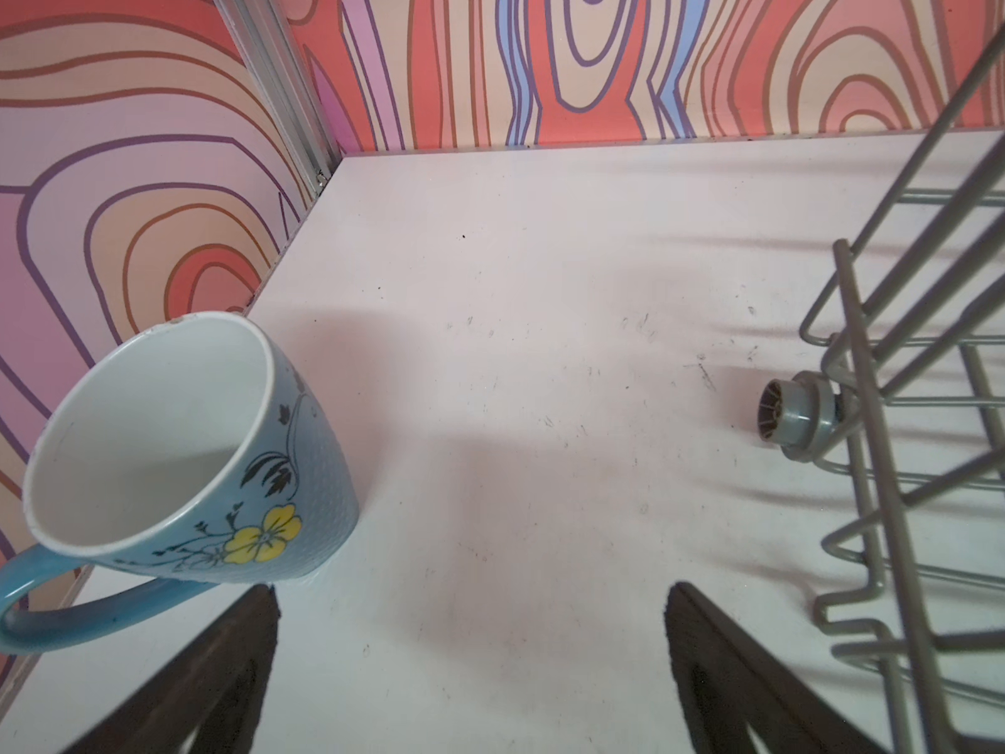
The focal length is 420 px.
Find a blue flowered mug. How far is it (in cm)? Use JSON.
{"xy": [192, 504], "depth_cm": 11.5}
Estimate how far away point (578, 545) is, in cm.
19.0
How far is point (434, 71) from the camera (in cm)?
37.5
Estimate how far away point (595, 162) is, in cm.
34.3
